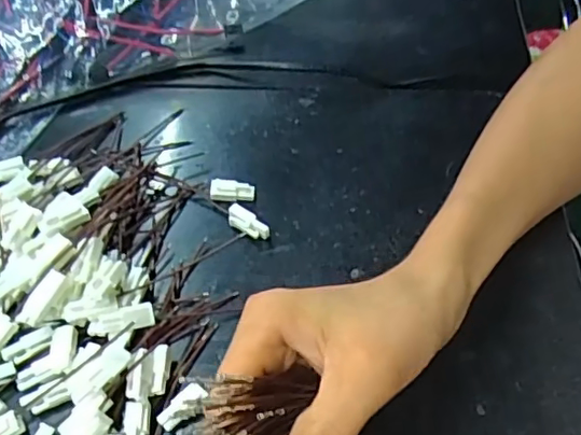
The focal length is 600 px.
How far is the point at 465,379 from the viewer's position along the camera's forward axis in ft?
0.94

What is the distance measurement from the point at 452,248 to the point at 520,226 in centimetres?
5.3

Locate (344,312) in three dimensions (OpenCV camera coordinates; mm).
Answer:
(21, 37, 230)

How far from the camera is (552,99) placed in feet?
1.02

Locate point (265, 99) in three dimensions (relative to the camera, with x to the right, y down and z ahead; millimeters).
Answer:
(-16, -75, 406)

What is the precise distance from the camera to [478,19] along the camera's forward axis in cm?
46.1

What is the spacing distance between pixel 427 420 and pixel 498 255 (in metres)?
0.08

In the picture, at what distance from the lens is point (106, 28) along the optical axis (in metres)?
0.41

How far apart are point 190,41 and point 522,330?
293 mm

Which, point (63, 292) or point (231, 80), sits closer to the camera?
point (63, 292)

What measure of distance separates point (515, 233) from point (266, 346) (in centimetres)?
14.4

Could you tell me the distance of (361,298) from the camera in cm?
23.9

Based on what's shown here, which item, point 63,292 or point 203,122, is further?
point 203,122

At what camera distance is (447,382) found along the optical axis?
0.28m

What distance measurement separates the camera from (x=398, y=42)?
17.35 inches

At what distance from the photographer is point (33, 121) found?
39.8cm

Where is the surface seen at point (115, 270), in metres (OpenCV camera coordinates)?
(-0.085, 0.027, 0.293)

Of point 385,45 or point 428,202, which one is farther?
point 385,45

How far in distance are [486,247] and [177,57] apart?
257 millimetres

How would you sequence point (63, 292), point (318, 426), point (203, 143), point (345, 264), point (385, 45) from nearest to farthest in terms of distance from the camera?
point (318, 426)
point (63, 292)
point (345, 264)
point (203, 143)
point (385, 45)

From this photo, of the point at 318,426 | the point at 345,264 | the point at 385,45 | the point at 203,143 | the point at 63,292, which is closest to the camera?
the point at 318,426

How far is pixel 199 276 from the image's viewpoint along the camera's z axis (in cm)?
32.3

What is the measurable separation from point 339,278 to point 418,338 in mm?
103
